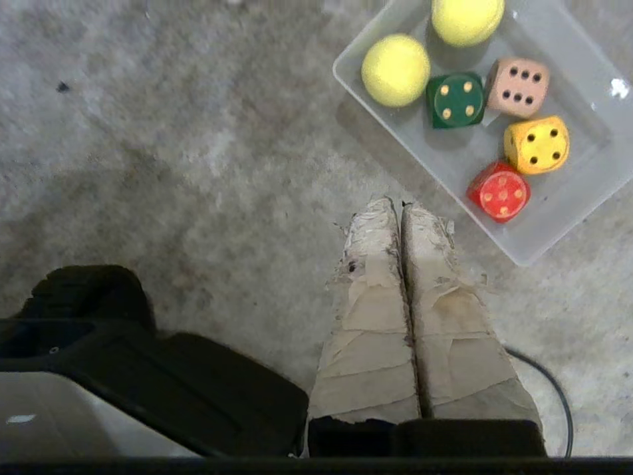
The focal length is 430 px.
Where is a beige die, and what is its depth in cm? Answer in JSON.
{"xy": [516, 82], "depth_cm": 39.0}
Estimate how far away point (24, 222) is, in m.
0.509
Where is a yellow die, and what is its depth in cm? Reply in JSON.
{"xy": [537, 137], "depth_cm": 40.0}
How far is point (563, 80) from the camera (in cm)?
43.0
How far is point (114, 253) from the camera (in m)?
0.513
